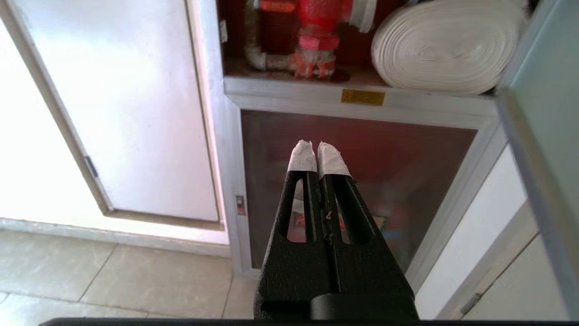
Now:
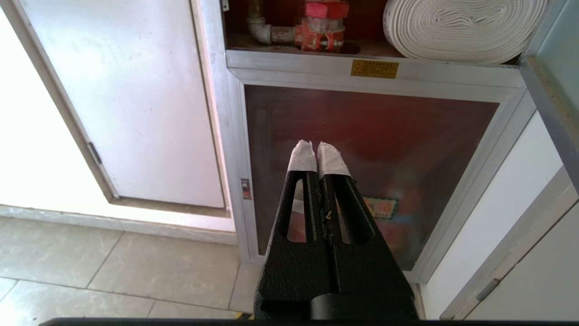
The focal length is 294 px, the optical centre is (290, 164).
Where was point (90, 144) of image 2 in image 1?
[87, 157]
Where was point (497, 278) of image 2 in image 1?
[479, 293]
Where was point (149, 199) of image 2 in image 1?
[144, 212]
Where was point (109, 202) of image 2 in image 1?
[104, 214]
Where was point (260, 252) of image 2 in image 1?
[253, 266]
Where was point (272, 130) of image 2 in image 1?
[266, 151]
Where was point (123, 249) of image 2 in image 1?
[116, 262]
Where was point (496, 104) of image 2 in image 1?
[475, 131]
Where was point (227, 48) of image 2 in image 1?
[225, 74]
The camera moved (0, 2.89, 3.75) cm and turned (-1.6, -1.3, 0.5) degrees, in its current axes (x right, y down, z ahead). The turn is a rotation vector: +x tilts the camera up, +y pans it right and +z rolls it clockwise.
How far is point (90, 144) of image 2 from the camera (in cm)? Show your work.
In image 1: (87, 157)
Lens distortion: small
Without the rotation = (87, 157) rotated by (1.6, 1.3, -0.5) degrees = (96, 151)
Shift in y = 151 − 144 = 7 px, too small to triangulate
Estimated depth ≈ 115.4 cm
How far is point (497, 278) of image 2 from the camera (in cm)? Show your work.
In image 1: (479, 293)
Lens distortion: small
Without the rotation = (479, 293) rotated by (1.6, 1.3, -0.5) degrees = (487, 283)
Shift in x = 487 − 497 = -10 px
Pixels from centre = 487 − 290 = 197 px
Depth = (focal length × move right − pixels from centre × move ahead) / shift = (294 × 0 − 197 × 3.75) / (-10) = (0 − 738.75) / (-10) = -738.75 / (-10) = 73.9 cm
